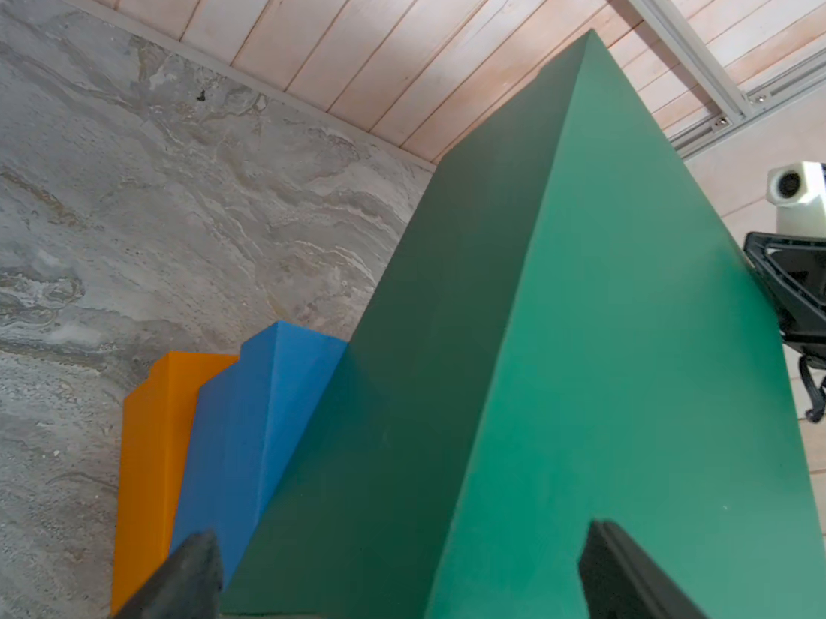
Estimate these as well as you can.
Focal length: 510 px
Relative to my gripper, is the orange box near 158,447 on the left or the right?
Left.

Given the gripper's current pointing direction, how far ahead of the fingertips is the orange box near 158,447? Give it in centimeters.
Approximately 17.0cm.

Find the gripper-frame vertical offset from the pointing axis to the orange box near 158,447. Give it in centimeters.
15.3cm down.

